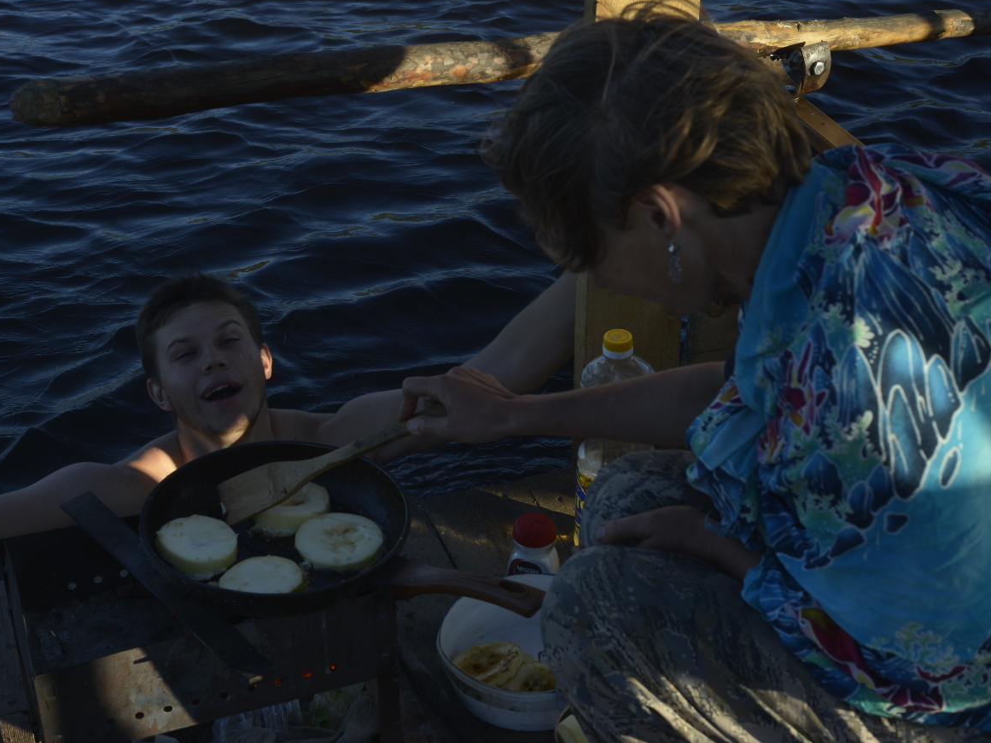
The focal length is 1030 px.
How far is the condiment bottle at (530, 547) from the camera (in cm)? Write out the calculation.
Edge pixels: (533, 512), (533, 574)
Real size ≈ 15.9 cm
Apparent size = 574 - 512 = 62 px
Depth = focal length × real size / apparent size = 1030 × 15.9 / 62 = 264.1 cm
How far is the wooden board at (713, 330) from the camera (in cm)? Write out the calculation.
Edge pixels: (712, 304), (712, 361)
Real size ≈ 19.5 cm
Apparent size = 361 - 304 = 57 px
Depth = focal length × real size / apparent size = 1030 × 19.5 / 57 = 352.4 cm
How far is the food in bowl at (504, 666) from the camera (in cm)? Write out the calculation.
Edge pixels: (454, 658), (555, 682)
Real size ≈ 24.4 cm
Apparent size = √((555 - 454)² + (682 - 658)²) = 104 px
Depth = focal length × real size / apparent size = 1030 × 24.4 / 104 = 241.7 cm
